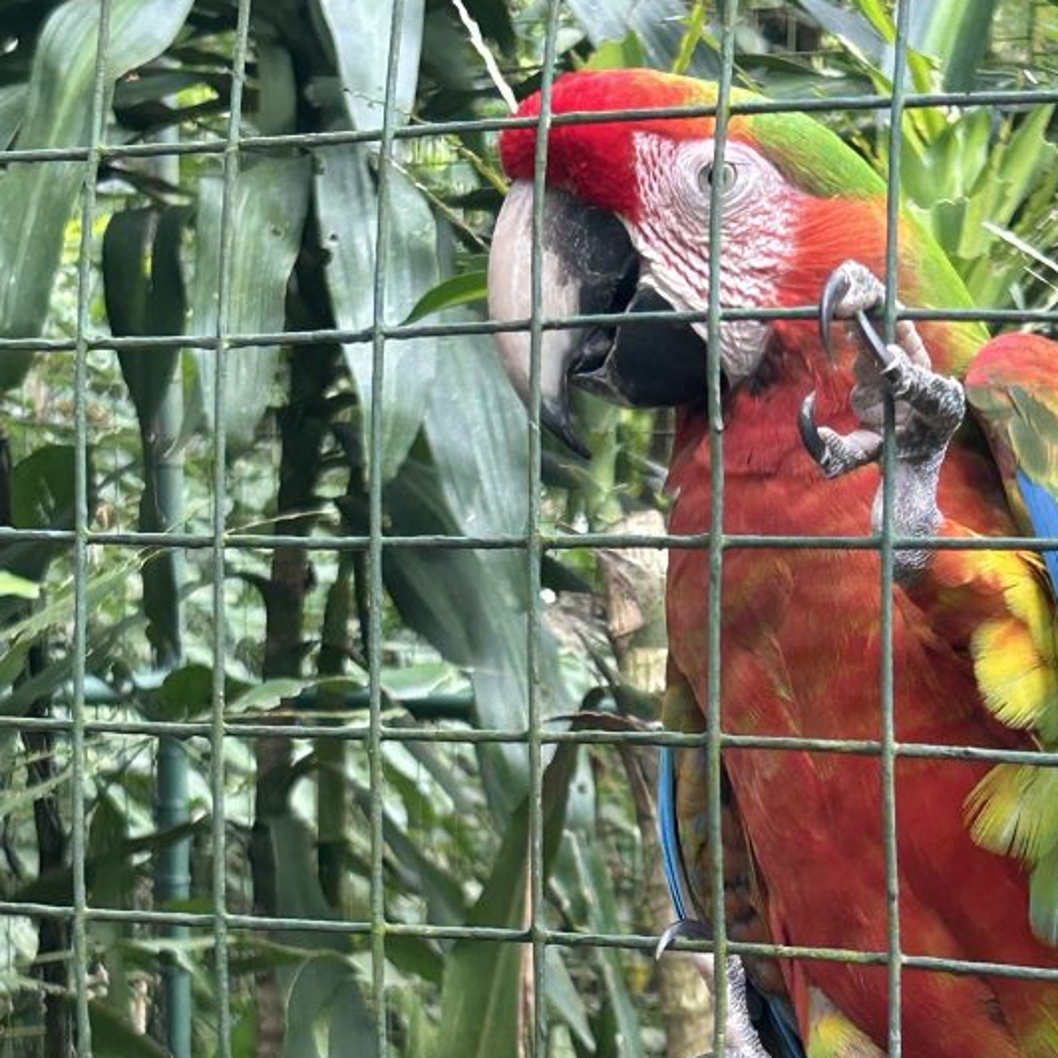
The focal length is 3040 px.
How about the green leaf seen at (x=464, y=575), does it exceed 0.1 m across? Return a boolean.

false

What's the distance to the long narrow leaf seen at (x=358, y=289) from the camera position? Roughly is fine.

The distance from the camera to the long narrow leaf seen at (x=358, y=289) is 1.4 m.

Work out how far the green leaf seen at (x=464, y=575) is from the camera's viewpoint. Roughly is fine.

From the viewpoint of this photo, the green leaf seen at (x=464, y=575) is 1.5 m away.

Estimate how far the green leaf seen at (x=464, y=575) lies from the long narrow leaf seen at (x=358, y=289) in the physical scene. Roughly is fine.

Straight-line distance, the long narrow leaf seen at (x=358, y=289) to the green leaf seen at (x=464, y=575): 0.2 m.

